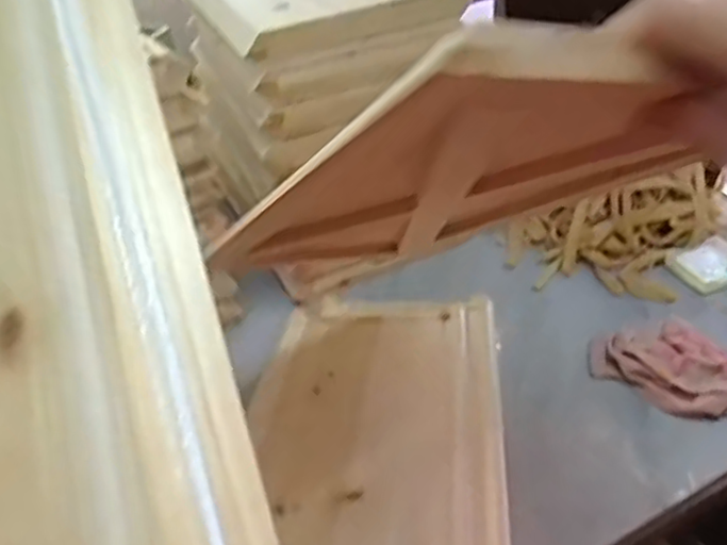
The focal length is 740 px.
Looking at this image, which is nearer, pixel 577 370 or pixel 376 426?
pixel 376 426

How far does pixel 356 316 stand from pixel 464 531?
27.3 centimetres

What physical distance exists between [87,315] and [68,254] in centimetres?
2.0

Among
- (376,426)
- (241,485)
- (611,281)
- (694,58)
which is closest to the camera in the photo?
(241,485)

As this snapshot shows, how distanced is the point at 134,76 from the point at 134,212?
0.050m

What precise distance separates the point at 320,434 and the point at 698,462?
32.5cm

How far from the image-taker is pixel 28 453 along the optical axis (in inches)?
7.89

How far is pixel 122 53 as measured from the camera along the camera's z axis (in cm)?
23.7

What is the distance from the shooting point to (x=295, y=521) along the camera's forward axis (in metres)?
0.594

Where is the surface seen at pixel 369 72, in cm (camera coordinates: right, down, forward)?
(0.7, -21.0, 76.9)

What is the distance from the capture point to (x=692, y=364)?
2.277 ft

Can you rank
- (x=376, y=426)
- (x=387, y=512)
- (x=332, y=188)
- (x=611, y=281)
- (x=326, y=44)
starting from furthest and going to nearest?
1. (x=611, y=281)
2. (x=326, y=44)
3. (x=376, y=426)
4. (x=387, y=512)
5. (x=332, y=188)

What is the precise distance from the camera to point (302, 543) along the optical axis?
572 millimetres

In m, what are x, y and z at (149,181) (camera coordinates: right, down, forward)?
(-0.062, -0.027, 0.216)

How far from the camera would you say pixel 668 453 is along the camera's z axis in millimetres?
647

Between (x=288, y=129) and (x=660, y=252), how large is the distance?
17.68 inches

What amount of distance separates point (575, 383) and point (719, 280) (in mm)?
214

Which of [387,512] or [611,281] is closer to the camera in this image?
[387,512]

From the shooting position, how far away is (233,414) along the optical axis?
19.1 cm

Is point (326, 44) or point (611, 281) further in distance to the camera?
point (611, 281)

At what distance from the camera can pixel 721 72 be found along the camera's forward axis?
251mm

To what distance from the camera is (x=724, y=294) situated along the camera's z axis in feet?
2.585

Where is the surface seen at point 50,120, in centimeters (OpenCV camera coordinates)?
(-9.3, -4.5, 22.3)
